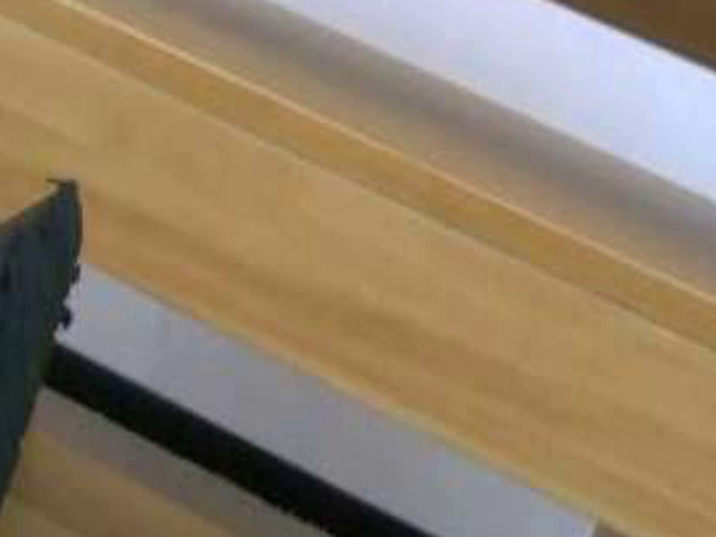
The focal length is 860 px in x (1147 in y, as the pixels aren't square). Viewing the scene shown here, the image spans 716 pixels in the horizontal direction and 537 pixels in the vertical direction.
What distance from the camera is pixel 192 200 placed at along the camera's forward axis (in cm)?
36.7

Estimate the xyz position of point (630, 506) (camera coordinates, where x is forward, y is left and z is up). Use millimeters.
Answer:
(353, -112, -73)

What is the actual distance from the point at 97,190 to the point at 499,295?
0.582 ft

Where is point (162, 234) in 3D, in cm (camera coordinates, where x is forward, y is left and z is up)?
(37.1, 8.6, 1.2)

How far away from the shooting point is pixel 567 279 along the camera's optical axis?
345 mm

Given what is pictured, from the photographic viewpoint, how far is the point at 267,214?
0.362 metres

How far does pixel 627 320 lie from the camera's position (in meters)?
0.343

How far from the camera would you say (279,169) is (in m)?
0.358

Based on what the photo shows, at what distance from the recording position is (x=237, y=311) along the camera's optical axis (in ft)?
1.214

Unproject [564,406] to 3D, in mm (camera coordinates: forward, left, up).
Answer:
(352, -85, -42)

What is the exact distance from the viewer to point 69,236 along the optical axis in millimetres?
123

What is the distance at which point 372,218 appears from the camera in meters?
0.354

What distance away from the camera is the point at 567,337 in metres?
0.348
